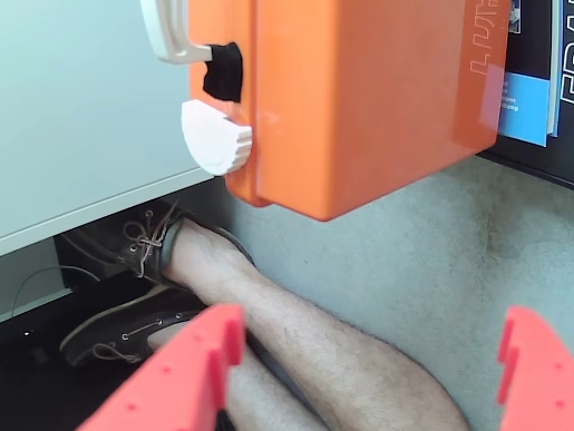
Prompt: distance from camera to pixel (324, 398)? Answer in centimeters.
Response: 32.0 cm

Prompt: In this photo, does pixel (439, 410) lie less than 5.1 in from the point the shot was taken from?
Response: no

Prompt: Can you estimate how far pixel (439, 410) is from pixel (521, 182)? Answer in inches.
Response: 7.2 in

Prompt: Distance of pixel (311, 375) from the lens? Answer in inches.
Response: 12.9 in

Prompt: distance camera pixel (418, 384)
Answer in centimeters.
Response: 31.6 cm

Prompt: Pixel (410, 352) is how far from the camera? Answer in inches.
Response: 13.5 in

